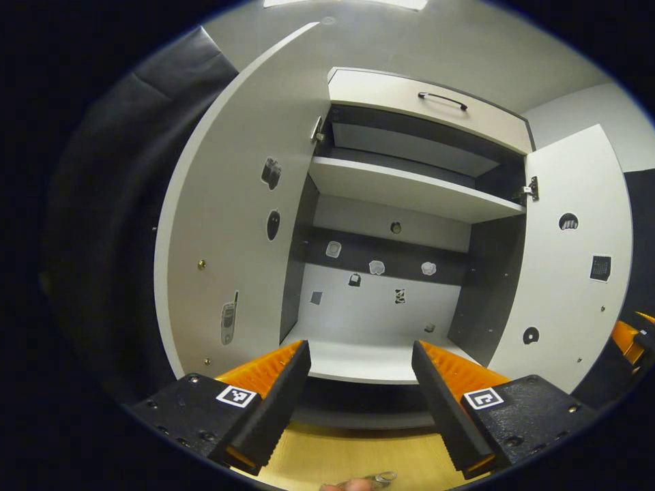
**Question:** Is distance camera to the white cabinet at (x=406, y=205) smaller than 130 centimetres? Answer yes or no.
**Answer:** yes

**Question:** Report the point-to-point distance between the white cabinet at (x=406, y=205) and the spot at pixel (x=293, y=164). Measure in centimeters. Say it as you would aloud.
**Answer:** thirty-seven centimetres

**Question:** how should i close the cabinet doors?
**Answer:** move the gripper out of the way first, then swing each door gently shut on its hinges.

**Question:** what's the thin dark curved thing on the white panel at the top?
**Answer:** it's a handle for pulling that panel open.

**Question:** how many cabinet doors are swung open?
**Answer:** two doors

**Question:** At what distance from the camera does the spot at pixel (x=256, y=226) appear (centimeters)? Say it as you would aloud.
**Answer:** twenty-two centimetres

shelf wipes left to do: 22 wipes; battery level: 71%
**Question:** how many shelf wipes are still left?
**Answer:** there are 22 wipes left to do.

